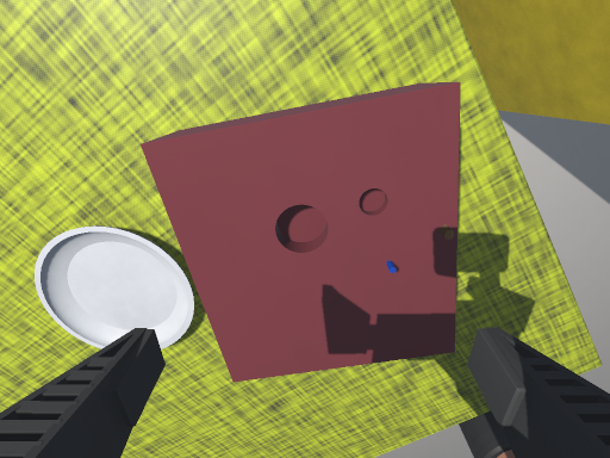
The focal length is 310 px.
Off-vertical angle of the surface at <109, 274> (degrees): 90
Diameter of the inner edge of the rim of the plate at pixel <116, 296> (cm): 12.3
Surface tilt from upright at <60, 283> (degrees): 62
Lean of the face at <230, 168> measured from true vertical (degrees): 90
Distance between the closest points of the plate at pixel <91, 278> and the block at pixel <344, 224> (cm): 2.8
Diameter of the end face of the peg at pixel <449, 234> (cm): 0.6
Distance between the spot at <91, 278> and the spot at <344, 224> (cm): 23.2
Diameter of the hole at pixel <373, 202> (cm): 1.7
